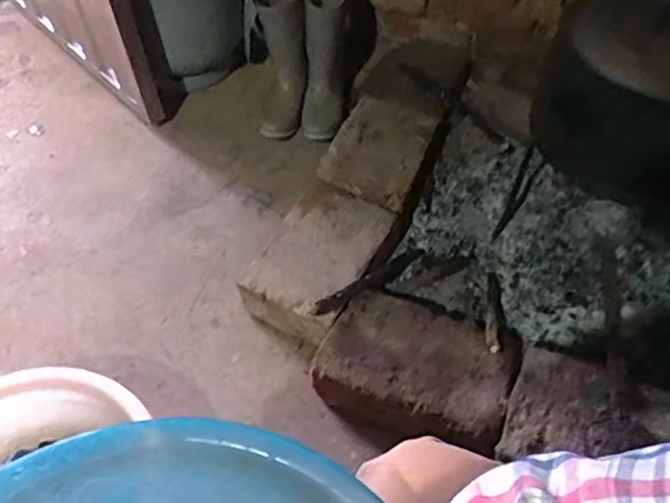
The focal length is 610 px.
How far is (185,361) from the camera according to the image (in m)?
1.005

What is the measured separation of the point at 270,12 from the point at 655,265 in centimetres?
94.0

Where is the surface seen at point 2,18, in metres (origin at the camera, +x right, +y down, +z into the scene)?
(-0.965, -0.675, 1.760)

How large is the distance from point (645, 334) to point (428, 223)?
423 mm

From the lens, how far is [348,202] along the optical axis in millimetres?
1086

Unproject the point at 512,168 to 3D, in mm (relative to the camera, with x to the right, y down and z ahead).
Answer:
(365, -171, 1251)

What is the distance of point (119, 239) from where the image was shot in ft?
3.882

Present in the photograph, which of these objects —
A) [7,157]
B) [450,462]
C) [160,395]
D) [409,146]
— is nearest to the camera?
[450,462]

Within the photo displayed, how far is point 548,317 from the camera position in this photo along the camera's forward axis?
3.368ft

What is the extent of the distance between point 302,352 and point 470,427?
308 millimetres

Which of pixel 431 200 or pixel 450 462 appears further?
pixel 431 200

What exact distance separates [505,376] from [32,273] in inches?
33.63

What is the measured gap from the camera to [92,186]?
4.168 feet

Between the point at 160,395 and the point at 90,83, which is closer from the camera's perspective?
the point at 160,395

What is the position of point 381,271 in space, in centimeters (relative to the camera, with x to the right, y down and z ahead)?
(8.0, 3.4, 104.4)

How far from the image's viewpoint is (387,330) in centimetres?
92.7

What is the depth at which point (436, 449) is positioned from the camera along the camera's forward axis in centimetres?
45.7

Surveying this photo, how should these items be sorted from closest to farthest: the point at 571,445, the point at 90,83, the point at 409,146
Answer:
the point at 571,445
the point at 409,146
the point at 90,83

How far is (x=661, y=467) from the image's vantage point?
0.824 feet

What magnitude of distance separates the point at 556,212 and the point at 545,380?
0.393 meters

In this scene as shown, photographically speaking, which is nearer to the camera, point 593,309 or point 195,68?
point 593,309

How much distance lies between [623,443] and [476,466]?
0.475 meters

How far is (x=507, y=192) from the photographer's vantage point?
121.0 cm
